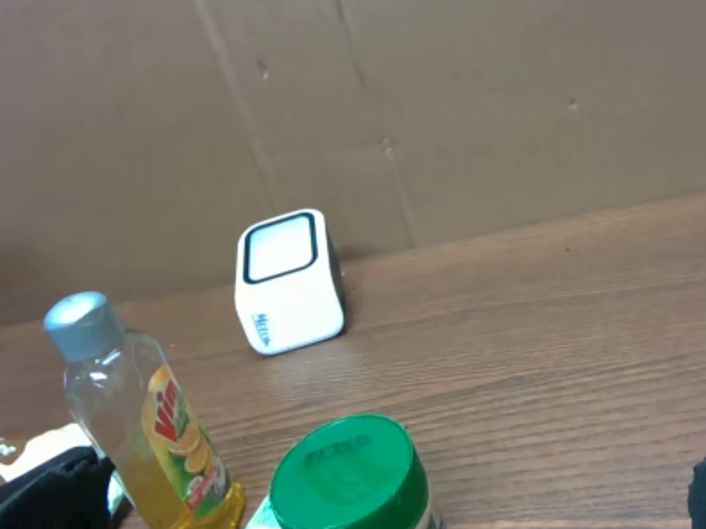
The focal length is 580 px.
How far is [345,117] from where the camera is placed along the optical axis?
613 millimetres

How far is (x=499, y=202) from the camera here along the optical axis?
60.9 centimetres

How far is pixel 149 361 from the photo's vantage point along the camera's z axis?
327 millimetres

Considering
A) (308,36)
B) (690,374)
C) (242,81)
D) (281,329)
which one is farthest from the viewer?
(242,81)

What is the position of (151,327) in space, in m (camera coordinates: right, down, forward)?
(-0.232, 0.074, 0.701)

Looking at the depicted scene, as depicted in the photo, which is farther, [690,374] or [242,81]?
[242,81]

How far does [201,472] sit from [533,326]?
0.846 feet

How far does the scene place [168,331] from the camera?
674mm

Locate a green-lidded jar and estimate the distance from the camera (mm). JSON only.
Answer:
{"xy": [358, 503], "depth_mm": 232}

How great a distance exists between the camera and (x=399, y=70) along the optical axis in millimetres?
575

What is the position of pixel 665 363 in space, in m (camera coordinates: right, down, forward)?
(0.202, 0.064, 0.354)

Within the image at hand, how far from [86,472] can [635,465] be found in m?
0.288

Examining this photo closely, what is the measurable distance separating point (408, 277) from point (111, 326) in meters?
0.335

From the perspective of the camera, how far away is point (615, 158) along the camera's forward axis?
0.555 metres

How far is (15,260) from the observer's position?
2.769 feet

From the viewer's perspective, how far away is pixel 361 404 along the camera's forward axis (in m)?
0.426

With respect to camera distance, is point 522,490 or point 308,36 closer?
point 522,490

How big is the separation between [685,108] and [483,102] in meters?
0.191
